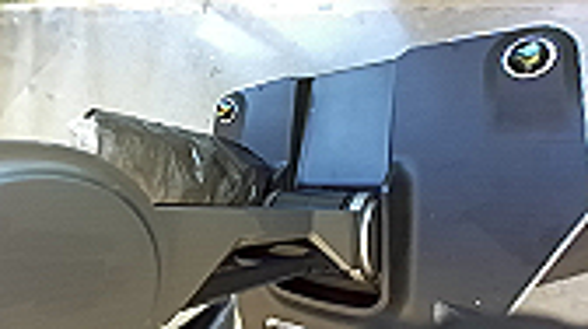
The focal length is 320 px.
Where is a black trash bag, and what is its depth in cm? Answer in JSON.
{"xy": [190, 169], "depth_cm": 41.7}
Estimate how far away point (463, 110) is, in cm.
41.9
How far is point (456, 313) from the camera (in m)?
0.098
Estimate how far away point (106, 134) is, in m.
0.362
